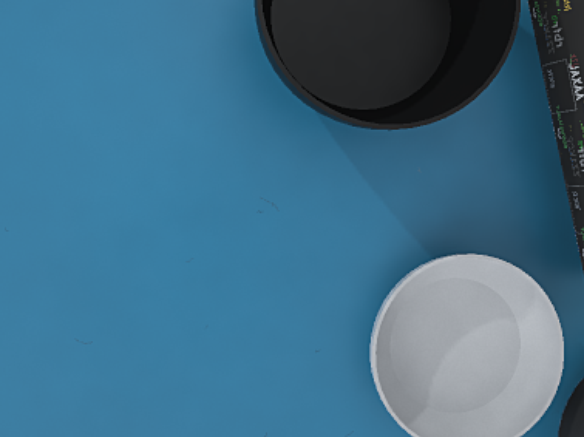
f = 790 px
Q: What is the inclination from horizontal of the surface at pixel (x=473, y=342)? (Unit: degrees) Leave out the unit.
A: 0
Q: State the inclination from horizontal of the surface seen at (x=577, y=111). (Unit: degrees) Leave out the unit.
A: 66
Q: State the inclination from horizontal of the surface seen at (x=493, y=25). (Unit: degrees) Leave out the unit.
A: 83
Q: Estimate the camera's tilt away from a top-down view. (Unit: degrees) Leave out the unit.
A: 9
